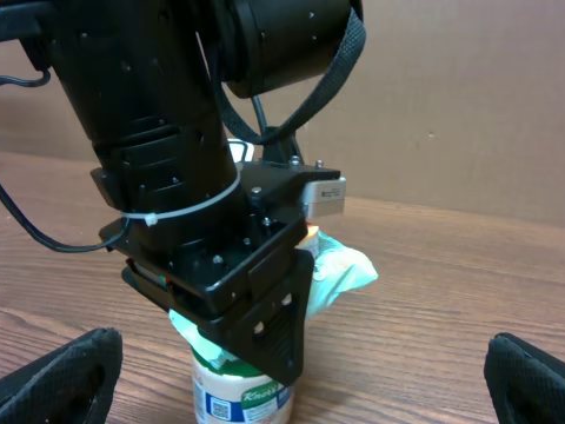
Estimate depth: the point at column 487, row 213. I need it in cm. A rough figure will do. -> about 58 cm
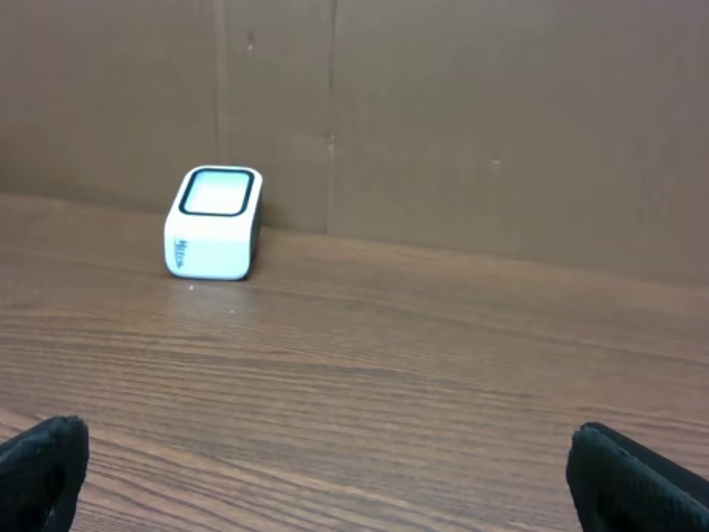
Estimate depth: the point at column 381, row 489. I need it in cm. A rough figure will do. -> about 31 cm
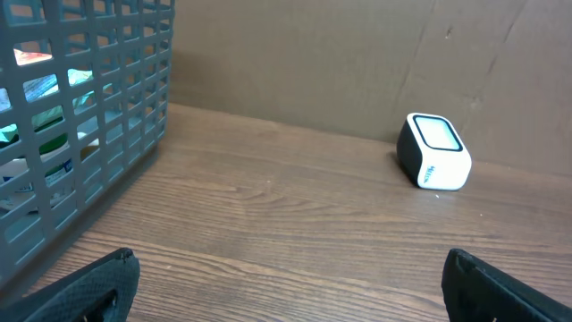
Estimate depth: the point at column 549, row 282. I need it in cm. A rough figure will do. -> about 34 cm
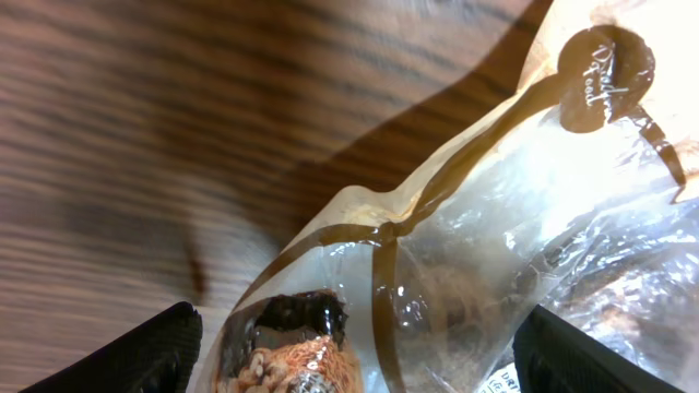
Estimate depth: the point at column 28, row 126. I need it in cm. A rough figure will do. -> about 8 cm
